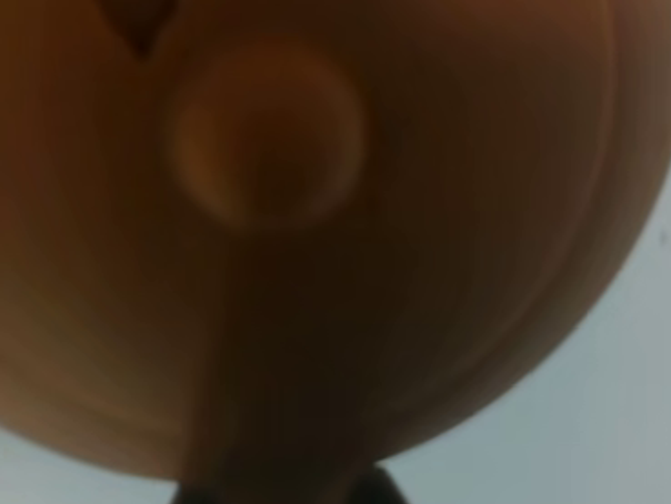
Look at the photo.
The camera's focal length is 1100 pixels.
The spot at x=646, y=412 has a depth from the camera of 45.4cm.
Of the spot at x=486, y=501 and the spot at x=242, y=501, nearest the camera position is the spot at x=242, y=501.
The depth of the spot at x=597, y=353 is 45.5cm.
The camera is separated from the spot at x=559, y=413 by 46.1cm.
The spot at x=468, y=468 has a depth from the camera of 47.0cm.
